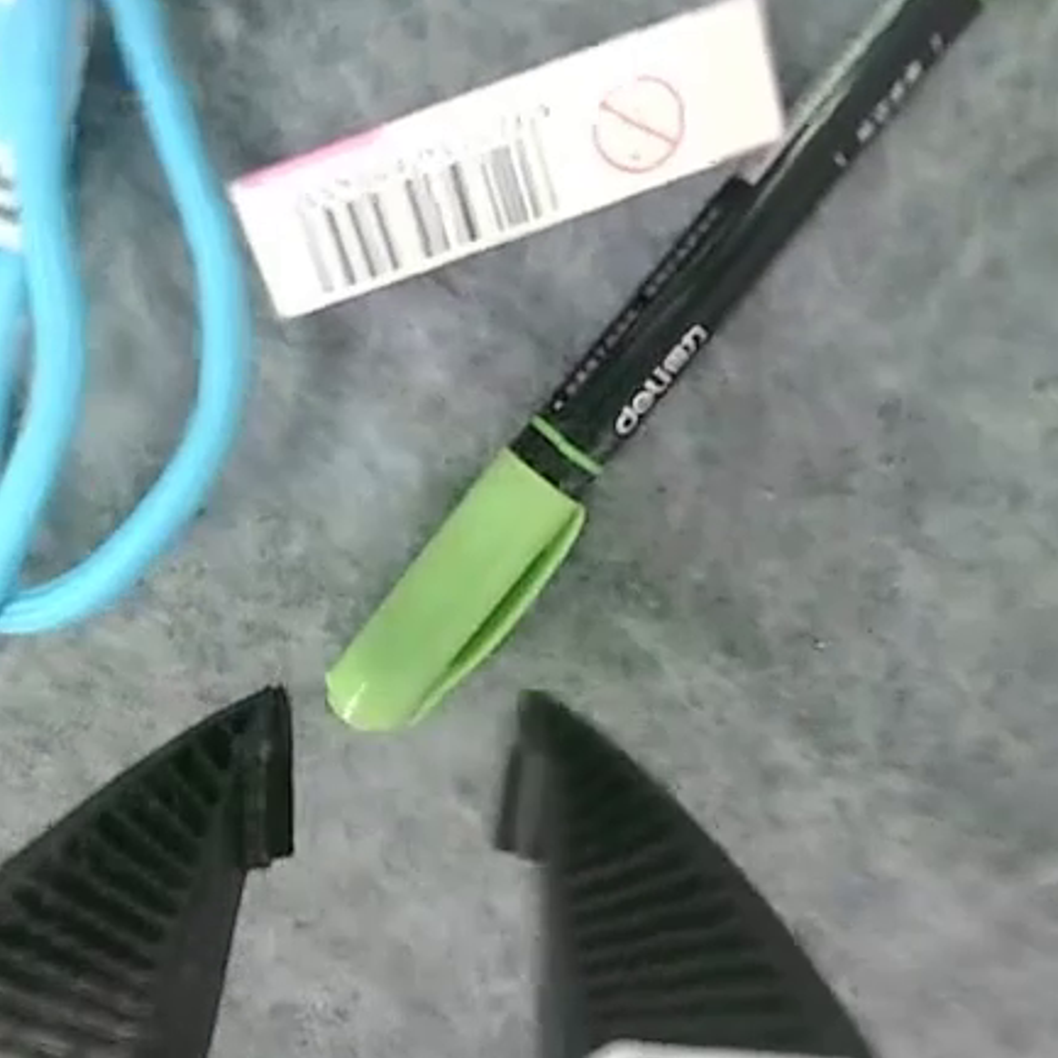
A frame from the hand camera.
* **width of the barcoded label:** 16 millimeters.
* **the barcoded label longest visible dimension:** 61 millimeters.
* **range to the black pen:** 136 millimeters.
